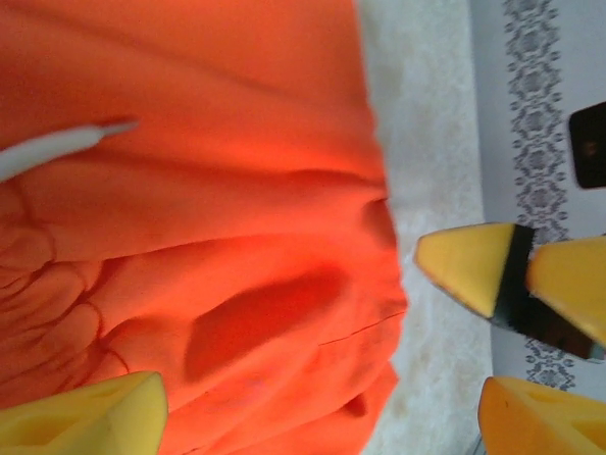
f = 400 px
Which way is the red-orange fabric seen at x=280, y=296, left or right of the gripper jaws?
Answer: left
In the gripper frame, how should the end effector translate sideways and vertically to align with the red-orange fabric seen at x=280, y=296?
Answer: 0.8 inches to the left, then 1.1 inches down
